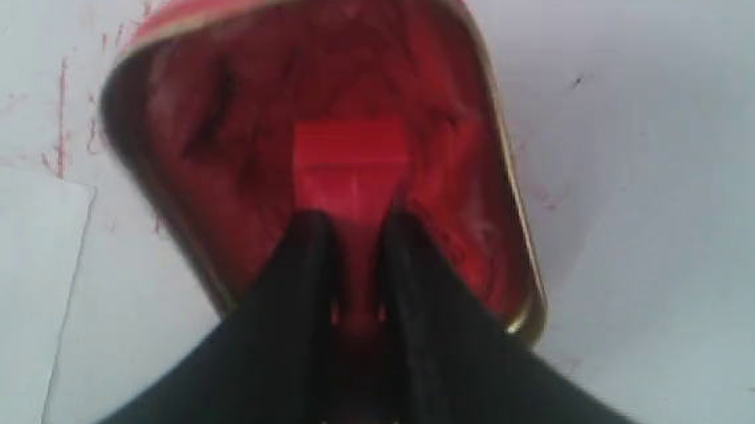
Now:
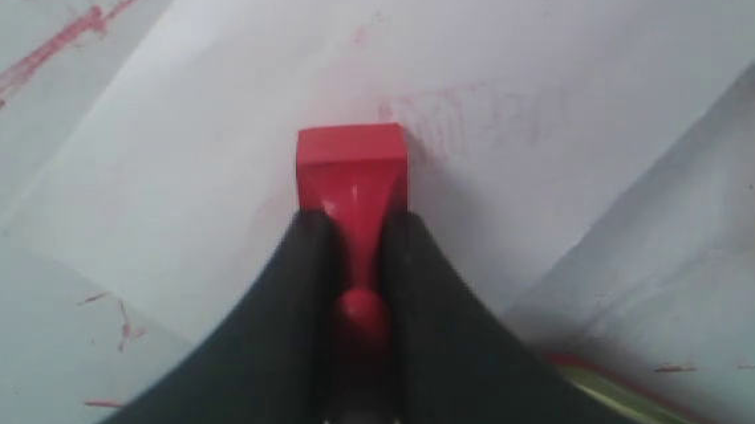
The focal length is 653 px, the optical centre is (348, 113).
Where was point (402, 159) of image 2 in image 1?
moved
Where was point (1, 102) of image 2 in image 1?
out of view
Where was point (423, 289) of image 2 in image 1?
on the gripper
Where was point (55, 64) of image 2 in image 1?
out of view
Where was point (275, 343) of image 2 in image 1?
on the gripper
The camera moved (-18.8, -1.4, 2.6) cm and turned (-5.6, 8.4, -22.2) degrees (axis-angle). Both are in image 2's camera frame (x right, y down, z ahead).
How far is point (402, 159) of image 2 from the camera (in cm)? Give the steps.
In image 1: it moved, so can't triangulate
Depth by eye ~ 11.3 cm
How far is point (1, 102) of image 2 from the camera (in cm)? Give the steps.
In image 1: out of view, so can't triangulate
Depth by eye ~ 13.3 cm
